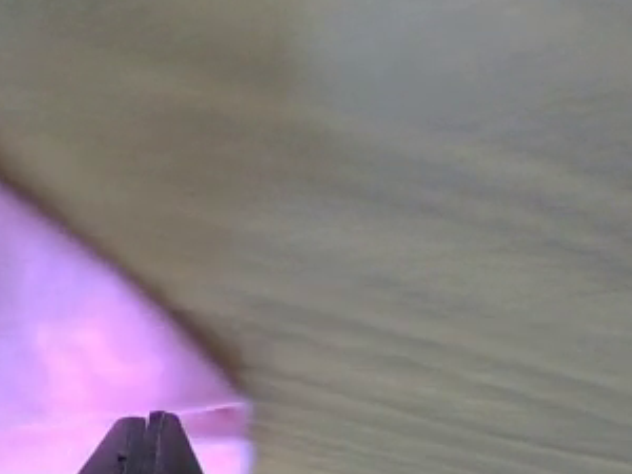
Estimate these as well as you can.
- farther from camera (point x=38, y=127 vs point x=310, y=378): Point x=310, y=378.
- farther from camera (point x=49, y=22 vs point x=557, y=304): Point x=557, y=304.
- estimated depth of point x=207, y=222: 15.8 centimeters.
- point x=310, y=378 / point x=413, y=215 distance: 4.5 centimeters.
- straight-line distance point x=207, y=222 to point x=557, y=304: 7.4 centimeters.
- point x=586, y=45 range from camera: 14.7 centimeters.
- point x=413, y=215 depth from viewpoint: 16.3 centimeters.
